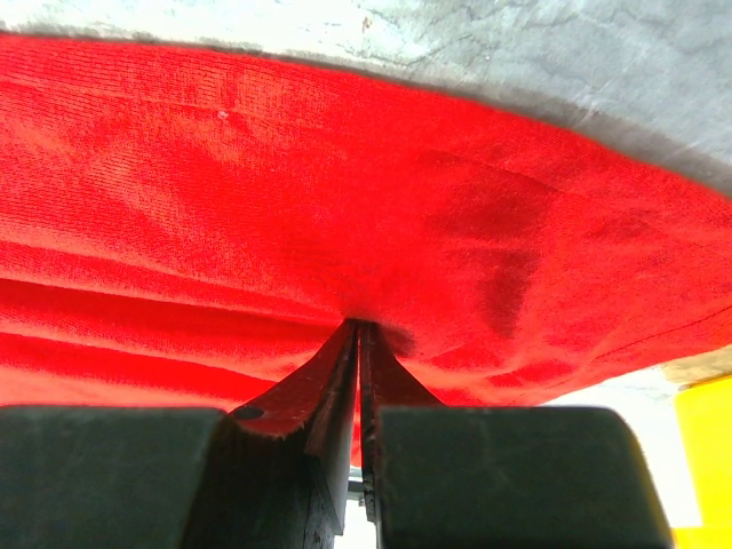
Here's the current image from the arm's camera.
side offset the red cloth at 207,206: Left by 3.1 cm.
